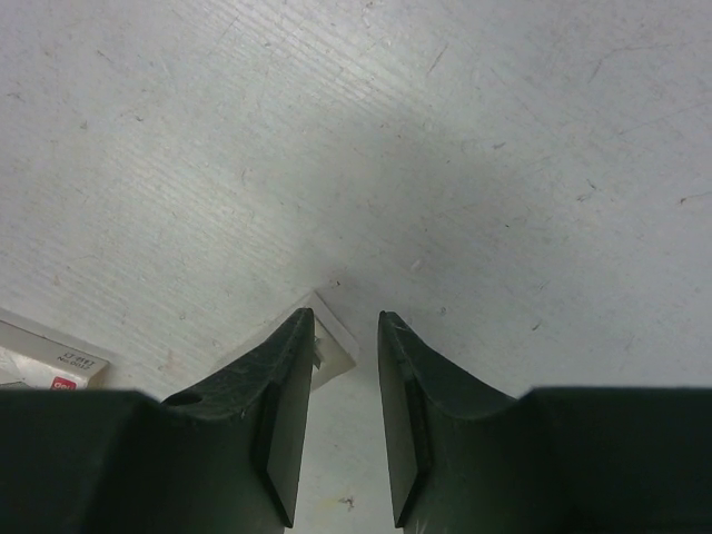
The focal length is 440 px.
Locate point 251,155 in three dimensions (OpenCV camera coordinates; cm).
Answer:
(-3.6, -3.9, 15.5)

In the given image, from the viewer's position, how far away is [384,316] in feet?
0.451

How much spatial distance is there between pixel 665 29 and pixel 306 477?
218 mm

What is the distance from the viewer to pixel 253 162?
15.6cm

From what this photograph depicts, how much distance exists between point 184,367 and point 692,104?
21.2cm

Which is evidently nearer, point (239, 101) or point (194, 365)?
point (239, 101)

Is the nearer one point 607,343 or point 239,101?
point 239,101

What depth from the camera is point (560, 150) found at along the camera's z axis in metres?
0.153

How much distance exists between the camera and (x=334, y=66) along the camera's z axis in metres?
0.146

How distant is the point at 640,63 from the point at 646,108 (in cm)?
1.5

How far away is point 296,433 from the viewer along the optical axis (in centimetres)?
10.4

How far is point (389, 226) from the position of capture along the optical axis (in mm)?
162

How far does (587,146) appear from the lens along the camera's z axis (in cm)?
15.2

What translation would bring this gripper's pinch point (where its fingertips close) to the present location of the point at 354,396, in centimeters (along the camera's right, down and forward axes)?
(0.3, 3.6, 3.3)

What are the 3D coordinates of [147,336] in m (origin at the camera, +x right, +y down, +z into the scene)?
(-0.084, 0.029, 0.176)

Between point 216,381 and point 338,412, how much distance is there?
0.358 ft

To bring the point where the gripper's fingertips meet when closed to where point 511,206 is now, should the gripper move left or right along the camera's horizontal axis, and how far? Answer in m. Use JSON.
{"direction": "right", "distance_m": 0.060}

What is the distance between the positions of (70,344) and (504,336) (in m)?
0.176

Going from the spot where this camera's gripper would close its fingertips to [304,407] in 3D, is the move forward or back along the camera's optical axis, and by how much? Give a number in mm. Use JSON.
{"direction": "back", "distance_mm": 29}

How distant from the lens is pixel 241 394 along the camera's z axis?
0.077 metres

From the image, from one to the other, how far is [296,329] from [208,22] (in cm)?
10.5

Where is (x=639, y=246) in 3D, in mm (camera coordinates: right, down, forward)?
(107, -7, 162)

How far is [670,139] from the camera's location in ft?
0.496

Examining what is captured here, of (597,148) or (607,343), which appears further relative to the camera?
(607,343)

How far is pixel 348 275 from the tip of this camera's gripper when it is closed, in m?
0.023
